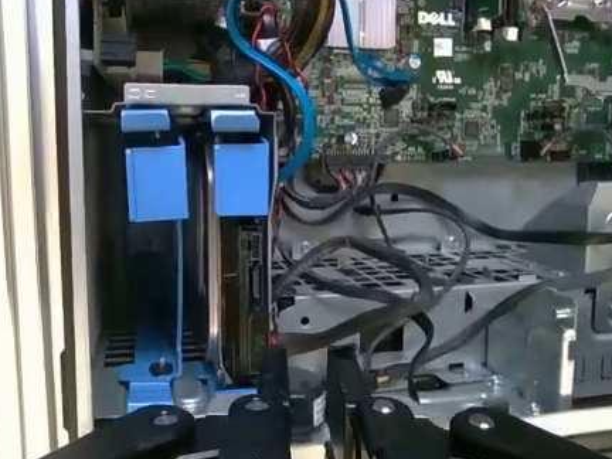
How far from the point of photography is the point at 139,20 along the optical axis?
299 mm

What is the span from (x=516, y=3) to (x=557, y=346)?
23.0 centimetres

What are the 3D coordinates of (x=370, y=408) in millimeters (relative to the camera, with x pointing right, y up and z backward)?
(13, -38, -123)

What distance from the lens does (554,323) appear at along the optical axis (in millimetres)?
255

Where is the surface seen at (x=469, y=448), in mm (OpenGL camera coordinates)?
(31, -42, -111)

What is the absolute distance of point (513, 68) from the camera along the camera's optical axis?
38.2cm

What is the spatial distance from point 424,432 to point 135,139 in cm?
13.6

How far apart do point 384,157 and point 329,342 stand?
0.14m

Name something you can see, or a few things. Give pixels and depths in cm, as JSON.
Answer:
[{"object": "disk", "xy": [251, 276], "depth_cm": 21.4}]

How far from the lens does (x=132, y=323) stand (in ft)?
0.99

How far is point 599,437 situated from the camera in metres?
0.25

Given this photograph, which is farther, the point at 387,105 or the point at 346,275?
the point at 387,105

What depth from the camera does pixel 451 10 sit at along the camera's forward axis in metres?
0.36

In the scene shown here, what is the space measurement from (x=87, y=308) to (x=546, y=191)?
13.47 inches

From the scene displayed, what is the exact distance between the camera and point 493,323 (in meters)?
0.30

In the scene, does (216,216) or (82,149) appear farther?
(216,216)

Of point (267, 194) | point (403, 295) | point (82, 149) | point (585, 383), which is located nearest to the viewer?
point (82, 149)

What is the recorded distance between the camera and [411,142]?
368 mm
